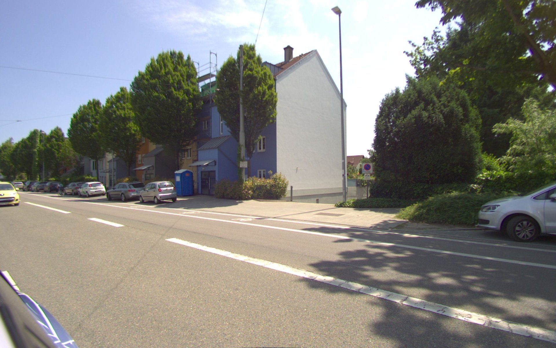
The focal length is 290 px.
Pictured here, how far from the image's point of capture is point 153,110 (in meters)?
25.1

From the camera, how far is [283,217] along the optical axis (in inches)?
475

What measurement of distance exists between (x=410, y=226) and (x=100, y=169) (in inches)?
2034

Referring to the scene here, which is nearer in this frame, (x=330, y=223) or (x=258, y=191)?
(x=330, y=223)

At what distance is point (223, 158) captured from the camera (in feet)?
79.9

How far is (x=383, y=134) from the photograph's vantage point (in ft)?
48.3

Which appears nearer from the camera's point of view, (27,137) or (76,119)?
(76,119)

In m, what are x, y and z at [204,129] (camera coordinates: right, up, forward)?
(-7.20, 4.37, 30.11)

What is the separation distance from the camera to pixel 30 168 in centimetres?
5936

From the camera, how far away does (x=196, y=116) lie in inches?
1128

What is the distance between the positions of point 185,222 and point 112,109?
30.2 meters

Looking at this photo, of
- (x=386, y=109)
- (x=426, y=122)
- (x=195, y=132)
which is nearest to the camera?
(x=426, y=122)

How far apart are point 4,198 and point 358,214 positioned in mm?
20845

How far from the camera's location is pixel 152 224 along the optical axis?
9.65 m

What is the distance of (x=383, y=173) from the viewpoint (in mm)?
15565

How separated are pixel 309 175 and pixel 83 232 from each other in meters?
20.2

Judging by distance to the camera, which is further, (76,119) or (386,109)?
(76,119)

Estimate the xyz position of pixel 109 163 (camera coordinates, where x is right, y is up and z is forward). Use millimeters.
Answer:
(-23163, 1267, 40733)

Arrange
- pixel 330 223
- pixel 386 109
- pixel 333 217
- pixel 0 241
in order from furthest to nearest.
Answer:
pixel 386 109 → pixel 333 217 → pixel 330 223 → pixel 0 241

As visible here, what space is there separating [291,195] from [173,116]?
1235 cm

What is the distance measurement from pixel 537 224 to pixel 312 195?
1984 centimetres

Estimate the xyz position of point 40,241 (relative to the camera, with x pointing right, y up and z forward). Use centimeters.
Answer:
(-566, -161, 702)

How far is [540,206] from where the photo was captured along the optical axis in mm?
6758
